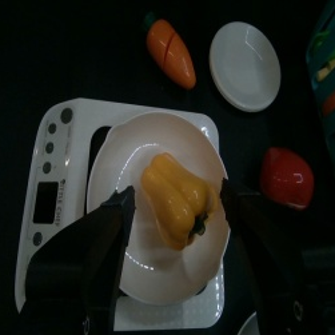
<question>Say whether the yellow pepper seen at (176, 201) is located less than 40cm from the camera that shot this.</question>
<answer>yes</answer>
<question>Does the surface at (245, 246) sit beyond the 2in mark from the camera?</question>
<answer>yes</answer>
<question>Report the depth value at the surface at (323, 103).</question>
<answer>26.0cm</answer>
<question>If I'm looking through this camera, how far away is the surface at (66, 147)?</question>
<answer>20.3cm</answer>
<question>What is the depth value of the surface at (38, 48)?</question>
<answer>22.8cm</answer>
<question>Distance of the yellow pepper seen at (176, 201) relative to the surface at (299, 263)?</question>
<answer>10.3cm</answer>
